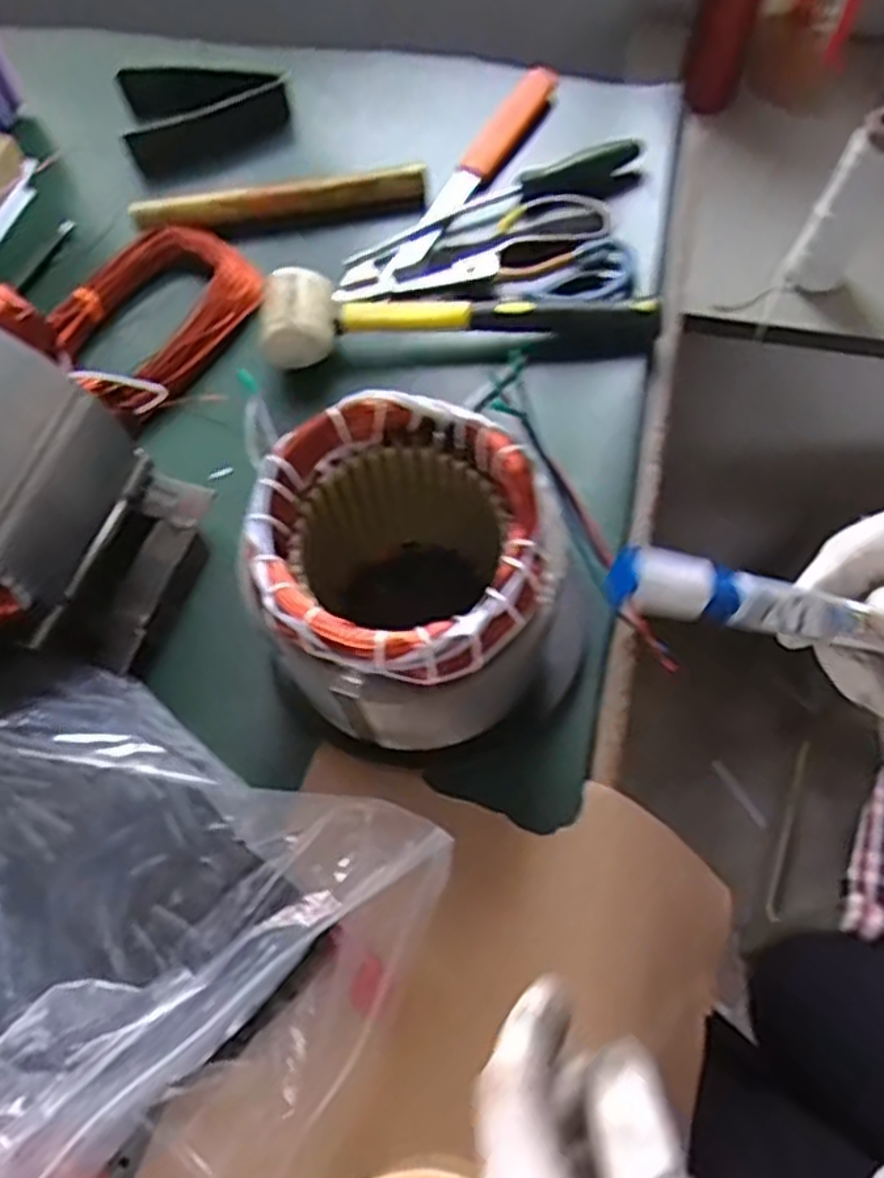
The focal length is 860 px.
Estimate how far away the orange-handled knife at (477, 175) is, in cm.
69.5
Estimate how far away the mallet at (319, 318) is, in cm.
61.1
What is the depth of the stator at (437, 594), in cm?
47.0
